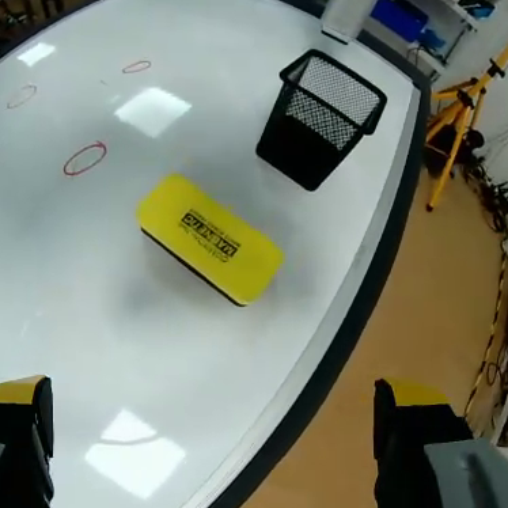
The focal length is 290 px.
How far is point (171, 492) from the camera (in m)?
0.170
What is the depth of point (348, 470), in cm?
86.7
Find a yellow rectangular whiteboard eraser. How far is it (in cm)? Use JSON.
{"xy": [196, 228], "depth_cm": 20.5}
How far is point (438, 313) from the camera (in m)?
1.111
